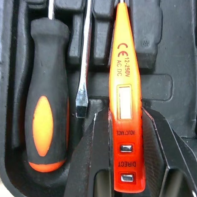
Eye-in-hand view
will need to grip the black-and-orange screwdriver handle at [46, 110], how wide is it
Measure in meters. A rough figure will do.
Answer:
0.02 m.
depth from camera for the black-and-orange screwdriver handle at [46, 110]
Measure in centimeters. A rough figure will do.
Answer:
9 cm.
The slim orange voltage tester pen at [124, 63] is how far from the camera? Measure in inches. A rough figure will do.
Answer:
4 in.
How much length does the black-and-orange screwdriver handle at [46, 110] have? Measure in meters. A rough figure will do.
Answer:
0.09 m.
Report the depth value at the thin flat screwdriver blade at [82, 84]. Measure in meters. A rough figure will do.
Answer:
0.10 m.
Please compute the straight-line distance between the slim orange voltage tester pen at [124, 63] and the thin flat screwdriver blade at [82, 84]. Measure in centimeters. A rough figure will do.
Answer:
3 cm.
